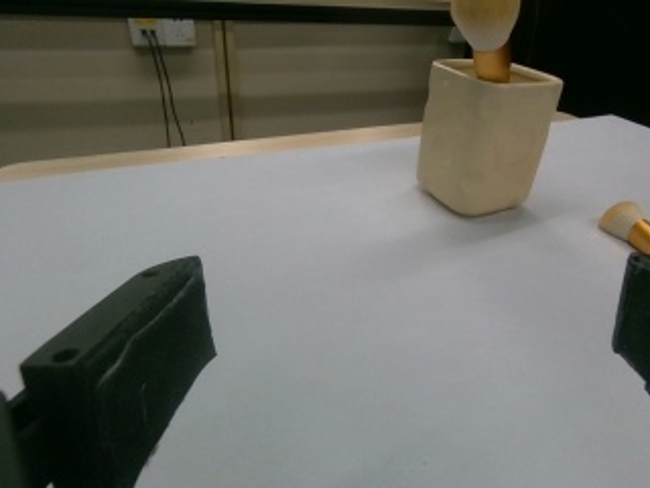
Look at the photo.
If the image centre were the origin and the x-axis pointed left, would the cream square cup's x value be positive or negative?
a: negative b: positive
a: negative

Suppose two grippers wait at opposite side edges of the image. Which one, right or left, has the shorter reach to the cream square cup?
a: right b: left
a: right

